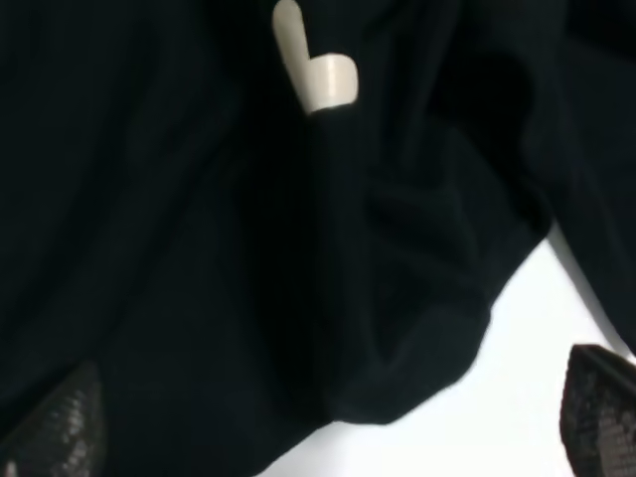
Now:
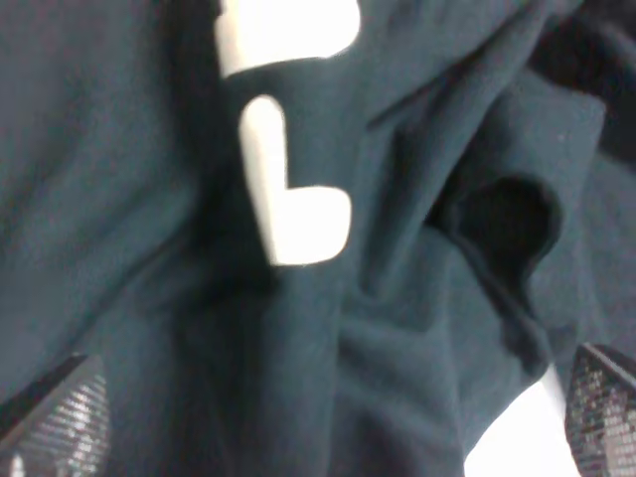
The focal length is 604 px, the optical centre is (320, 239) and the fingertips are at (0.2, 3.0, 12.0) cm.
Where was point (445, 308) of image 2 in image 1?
[453, 173]
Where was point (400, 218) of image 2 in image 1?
[408, 104]
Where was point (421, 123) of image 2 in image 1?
[414, 27]
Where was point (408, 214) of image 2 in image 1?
[413, 99]
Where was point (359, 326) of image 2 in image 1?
[383, 186]
